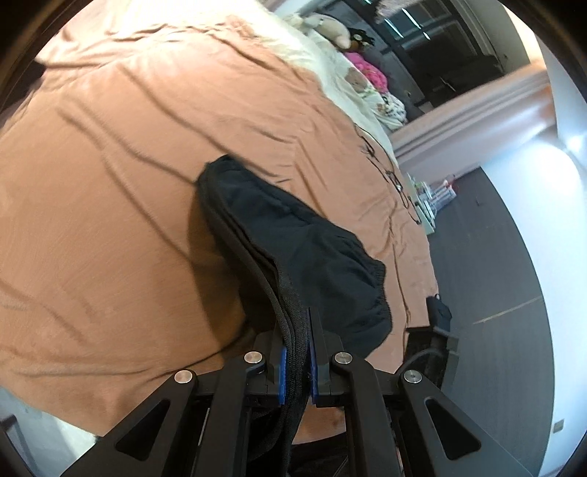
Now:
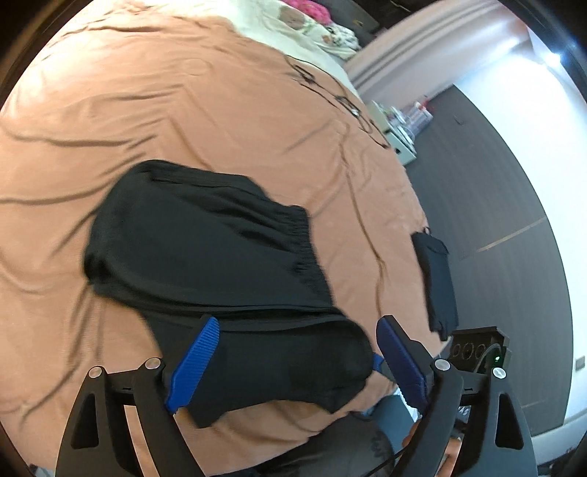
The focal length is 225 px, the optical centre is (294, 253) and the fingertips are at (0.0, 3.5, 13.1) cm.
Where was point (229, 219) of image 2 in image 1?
[349, 259]
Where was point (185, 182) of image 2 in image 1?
[324, 227]
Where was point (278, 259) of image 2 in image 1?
[368, 294]
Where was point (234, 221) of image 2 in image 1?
[351, 261]
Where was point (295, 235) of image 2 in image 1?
[378, 279]
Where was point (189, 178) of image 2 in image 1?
[324, 224]
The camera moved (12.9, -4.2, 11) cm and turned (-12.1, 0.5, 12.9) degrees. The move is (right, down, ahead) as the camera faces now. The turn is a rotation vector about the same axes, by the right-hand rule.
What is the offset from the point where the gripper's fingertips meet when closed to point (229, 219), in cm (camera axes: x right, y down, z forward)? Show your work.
Same point in image 1: (349, 259)
Lens distortion: small
Without the rotation = (349, 259) rotated by (12.1, -0.5, -12.9) degrees = (343, 199)
Shift in x = 343 - 229 = 114 px
Pixels from centre = 343 - 294 = 49 px
Depth = (focal length * move right - pixels from centre * move ahead) / shift = (225 * 12.9 - 49 * 11) / 114 = (2902.5 - 539) / 114 = 2363.5 / 114 = 20.7 cm
Right of the camera ≈ -6.2 cm
Down from the camera ≈ -3.3 cm
Offset = (right, down, depth) - fingertips = (-6.2, -3.3, 20.7) - (0.0, 3.5, 13.1) = (-6.2, -6.8, 7.6) cm
If I closed now, would that point be between the fingertips? no
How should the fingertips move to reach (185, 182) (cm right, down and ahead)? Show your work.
Same point in image 1: (324, 227)
Lens distortion: too large to triangulate
Depth by eye ≈ 18.9 cm
Right of the camera ≈ -10.4 cm
Down from the camera ≈ -6.8 cm
Offset = (right, down, depth) - fingertips = (-10.4, -6.8, 18.9) - (0.0, 3.5, 13.1) = (-10.4, -10.3, 5.8) cm
If I closed now, would that point be between the fingertips? no
